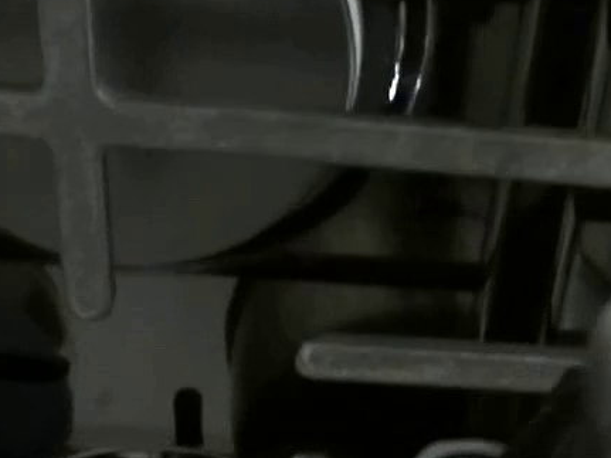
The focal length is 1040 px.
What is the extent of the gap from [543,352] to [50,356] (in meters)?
0.125

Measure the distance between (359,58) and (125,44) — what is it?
4.9 cm

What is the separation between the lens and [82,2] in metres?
0.190

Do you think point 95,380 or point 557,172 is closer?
point 557,172

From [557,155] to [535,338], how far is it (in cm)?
7.8

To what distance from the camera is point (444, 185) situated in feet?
0.798

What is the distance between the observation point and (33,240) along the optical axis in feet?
0.813

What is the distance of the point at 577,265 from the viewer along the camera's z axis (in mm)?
248

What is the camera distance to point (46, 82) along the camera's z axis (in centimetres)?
19.6

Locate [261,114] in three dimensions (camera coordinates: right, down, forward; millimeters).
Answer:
(-8, -21, 193)

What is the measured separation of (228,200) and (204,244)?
0.046ft

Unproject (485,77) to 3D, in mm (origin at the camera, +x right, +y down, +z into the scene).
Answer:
(42, -35, 239)

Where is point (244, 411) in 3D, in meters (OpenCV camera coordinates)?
(-0.016, 0.048, 0.273)

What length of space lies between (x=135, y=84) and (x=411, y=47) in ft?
0.201

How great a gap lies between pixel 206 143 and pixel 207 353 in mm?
84

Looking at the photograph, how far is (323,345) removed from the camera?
0.711 feet

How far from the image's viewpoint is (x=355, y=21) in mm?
226

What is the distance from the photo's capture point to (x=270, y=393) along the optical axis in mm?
270

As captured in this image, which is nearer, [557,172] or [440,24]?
[557,172]

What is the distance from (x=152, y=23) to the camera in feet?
0.737
